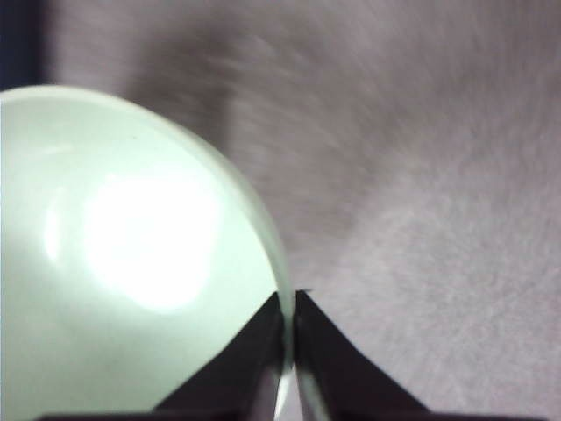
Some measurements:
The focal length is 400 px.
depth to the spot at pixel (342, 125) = 19.2 cm
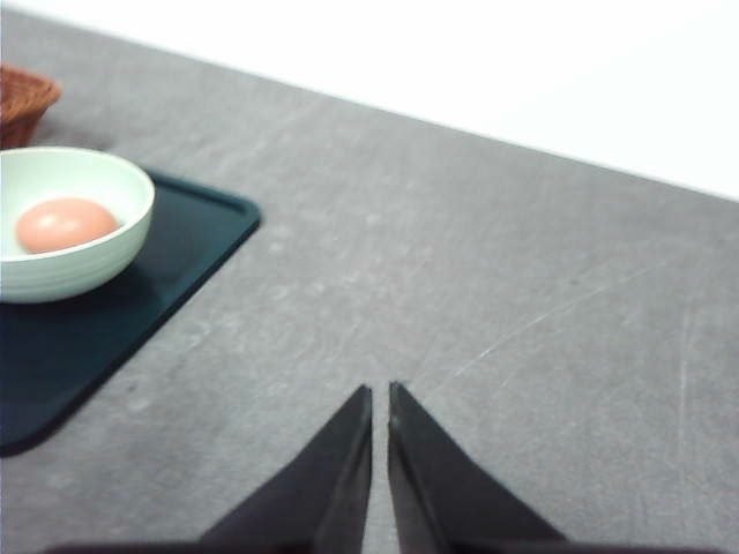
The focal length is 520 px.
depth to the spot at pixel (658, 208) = 61.0 cm
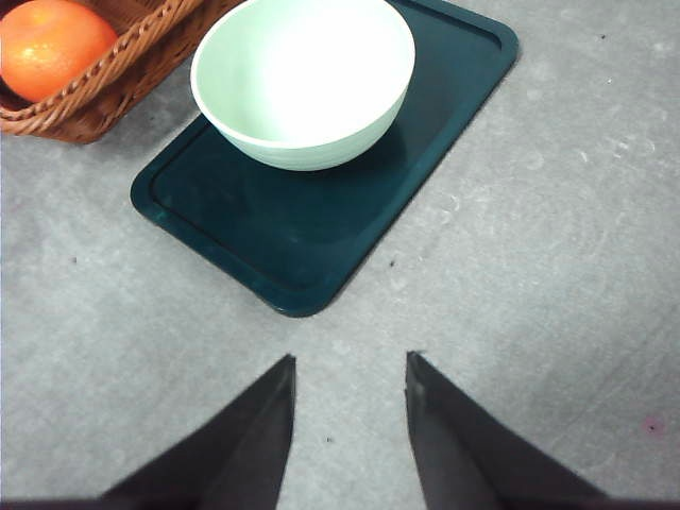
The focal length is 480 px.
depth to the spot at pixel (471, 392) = 25.8 cm
